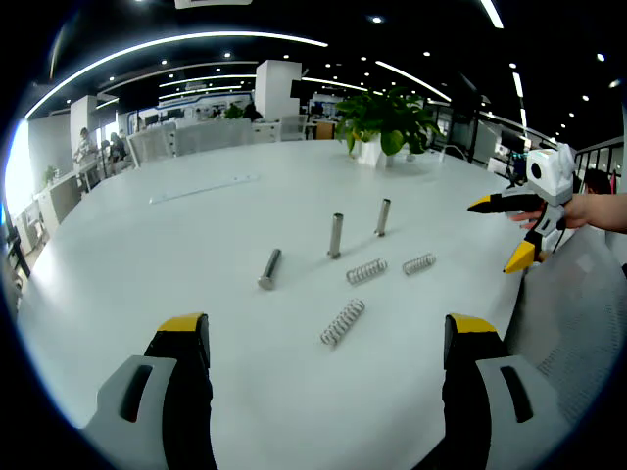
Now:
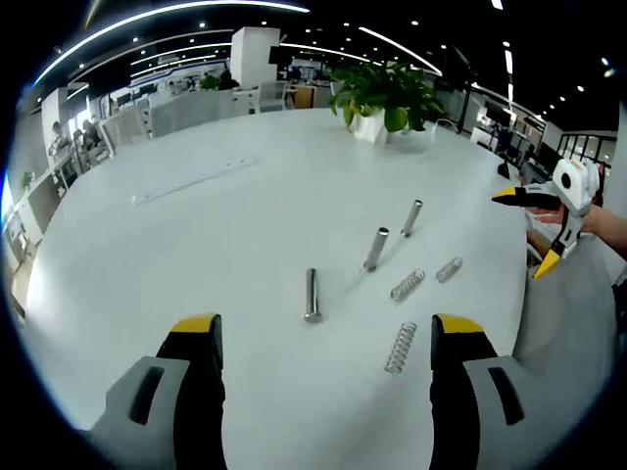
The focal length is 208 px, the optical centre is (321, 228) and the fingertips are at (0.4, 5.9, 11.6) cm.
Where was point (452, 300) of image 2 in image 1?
[416, 290]
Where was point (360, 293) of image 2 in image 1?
[318, 274]
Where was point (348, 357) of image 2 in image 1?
[288, 321]
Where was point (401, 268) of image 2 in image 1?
[366, 259]
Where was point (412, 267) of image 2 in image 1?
[376, 258]
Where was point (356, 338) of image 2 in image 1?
[301, 307]
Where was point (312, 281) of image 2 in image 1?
[275, 259]
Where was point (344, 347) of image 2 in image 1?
[288, 312]
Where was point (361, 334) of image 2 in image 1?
[308, 304]
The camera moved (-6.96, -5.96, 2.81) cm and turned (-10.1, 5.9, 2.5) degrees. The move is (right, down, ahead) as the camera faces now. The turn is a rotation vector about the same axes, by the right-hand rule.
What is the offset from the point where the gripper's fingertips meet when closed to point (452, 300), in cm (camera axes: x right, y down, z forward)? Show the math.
Match in image 1: (416, 290)
Lens distortion: too large to triangulate
Depth ≈ 20.9 cm
Right of the camera ≈ 16.1 cm
Down from the camera ≈ 8.8 cm
Offset = (right, down, depth) - fingertips = (16.1, 8.8, 20.9) - (0.4, 5.9, 11.6) = (15.7, 2.9, 9.3) cm
Would the fingertips close on that exact spot? no
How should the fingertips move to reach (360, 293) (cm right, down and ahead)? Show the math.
Match in image 1: (318, 274)
Lens distortion: small
Without the rotation = (318, 274) rotated by (10.1, -5.9, -2.5) degrees = (298, 237)
Shift in x = 298 - 360 = -62 px
Pixels from centre = 298 - 321 = -23 px
Depth = (focal length * move right - pixels from centre * move ahead) / shift = (208 * (-6.96) - (-23) * 2.81) / (-62) = (-1447.68 - (-64.63)) / (-62) = -1383.05 / (-62) = 22.3 cm
Right of the camera ≈ 4.3 cm
Down from the camera ≈ 7.3 cm
Offset = (right, down, depth) - fingertips = (4.3, 7.3, 22.3) - (0.4, 5.9, 11.6) = (3.9, 1.4, 10.7) cm
Would the fingertips close on that exact spot? no
